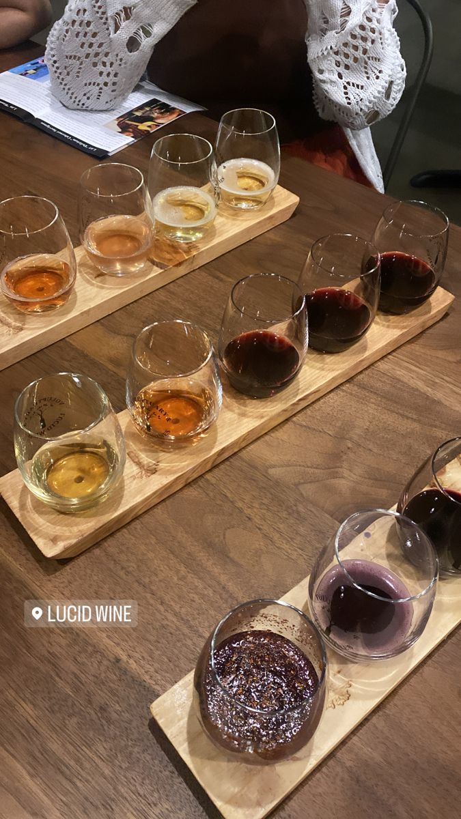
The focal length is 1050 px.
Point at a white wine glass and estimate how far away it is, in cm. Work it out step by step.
Location: (68, 441)
Opposite edges: (53, 374), (82, 508)
Size in pixels = √((82 - 53)² + (508 - 374)²) = 137 px
Physical size ≈ 9.4 cm
Distance = focal length · physical size / size in pixels = 1050 · 9.4 / 137 = 72.0 cm
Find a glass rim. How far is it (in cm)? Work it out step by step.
Location: (318, 639)
Opposite edges: (231, 609), (308, 701)
Size in pixels = √((308 - 231)² + (701 - 609)²) = 120 px
Physical size ≈ 6.6 cm
Distance = focal length · physical size / size in pixels = 1050 · 6.6 / 120 = 57.8 cm
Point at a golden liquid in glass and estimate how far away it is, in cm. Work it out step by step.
Location: (74, 470)
Opposite edges: (31, 474), (117, 464)
Size in pixels = √((117 - 31)² + (474 - 464)²) = 87 px
Physical size ≈ 5.9 cm
Distance = focal length · physical size / size in pixels = 1050 · 5.9 / 87 = 71.2 cm
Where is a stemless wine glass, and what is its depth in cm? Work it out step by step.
Location: (261, 681)
Opposite edges: (251, 760), (270, 599)
Size in pixels = √((270 - 251)² + (760 - 599)²) = 162 px
Physical size ≈ 9.3 cm
Distance = focal length · physical size / size in pixels = 1050 · 9.3 / 162 = 60.3 cm
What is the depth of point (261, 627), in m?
0.61
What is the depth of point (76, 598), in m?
0.68
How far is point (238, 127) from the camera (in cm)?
98.5
